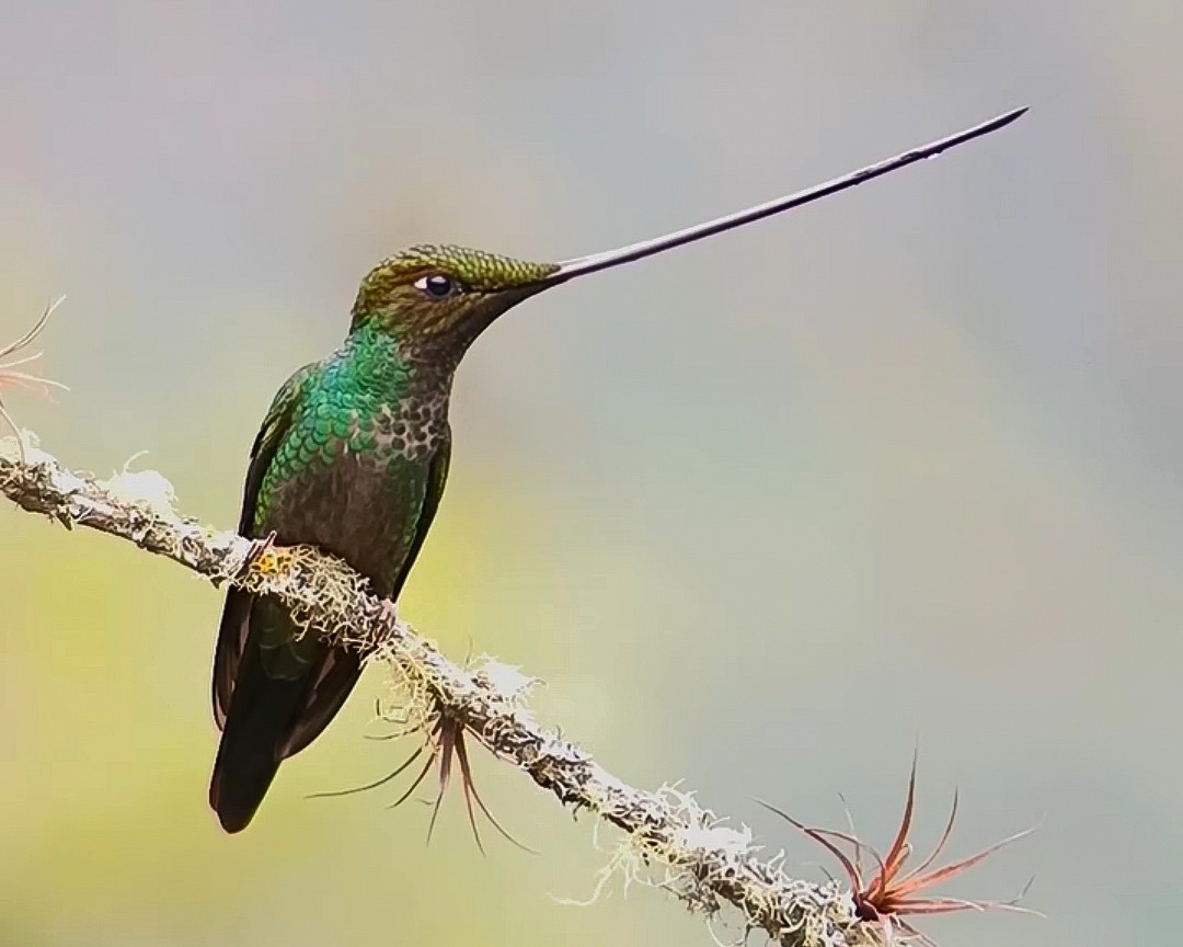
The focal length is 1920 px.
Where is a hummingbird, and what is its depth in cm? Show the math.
Position in the image: (381, 470)
Opposite edges: (209, 801), (1020, 109)
Apparent size = sqrt((1020 - 209)^2 + (801 - 109)^2) = 1066 px
True size ≈ 19.5 cm
Distance = focal length * true size / apparent size = 1920 * 19.5 / 1066 = 35.1 cm
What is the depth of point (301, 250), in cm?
42.9
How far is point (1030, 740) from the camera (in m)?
0.427
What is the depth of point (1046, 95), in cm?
44.9
